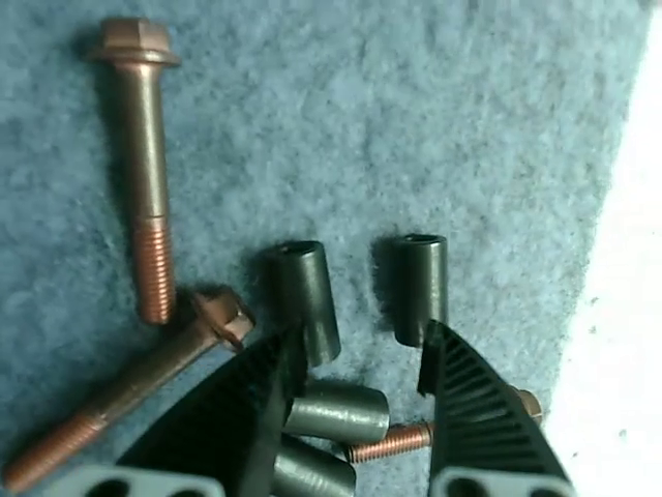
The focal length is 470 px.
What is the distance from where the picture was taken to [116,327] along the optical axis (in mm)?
127

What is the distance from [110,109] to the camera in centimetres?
11.6

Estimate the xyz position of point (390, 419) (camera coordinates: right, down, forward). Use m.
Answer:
(0.017, 0.061, 0.168)

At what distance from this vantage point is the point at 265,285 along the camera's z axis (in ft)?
0.461

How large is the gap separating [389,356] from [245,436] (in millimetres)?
84

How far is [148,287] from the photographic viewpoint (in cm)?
12.2

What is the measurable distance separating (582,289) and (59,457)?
7.57 inches

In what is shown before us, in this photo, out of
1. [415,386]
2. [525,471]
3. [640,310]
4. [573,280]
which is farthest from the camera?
[640,310]

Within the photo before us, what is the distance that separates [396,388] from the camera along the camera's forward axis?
16.7 cm

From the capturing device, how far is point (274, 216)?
0.452 feet

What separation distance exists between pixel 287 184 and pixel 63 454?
0.092 m

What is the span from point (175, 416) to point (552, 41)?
167 millimetres

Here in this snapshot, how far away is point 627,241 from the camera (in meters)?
0.201

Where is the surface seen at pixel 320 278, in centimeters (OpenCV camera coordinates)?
(-0.7, 0.8, 13.3)

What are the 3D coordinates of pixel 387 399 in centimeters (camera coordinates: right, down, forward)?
(1.6, 5.3, 16.7)

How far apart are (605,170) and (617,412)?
0.116 meters

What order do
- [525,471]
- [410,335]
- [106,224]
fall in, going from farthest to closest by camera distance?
[410,335] → [106,224] → [525,471]

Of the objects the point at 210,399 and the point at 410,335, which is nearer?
the point at 210,399

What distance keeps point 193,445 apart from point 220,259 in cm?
6.1

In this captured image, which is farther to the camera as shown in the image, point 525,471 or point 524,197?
point 524,197

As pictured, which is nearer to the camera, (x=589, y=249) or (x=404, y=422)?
(x=404, y=422)

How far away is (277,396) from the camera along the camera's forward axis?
10.7cm

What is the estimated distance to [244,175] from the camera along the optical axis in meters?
0.132
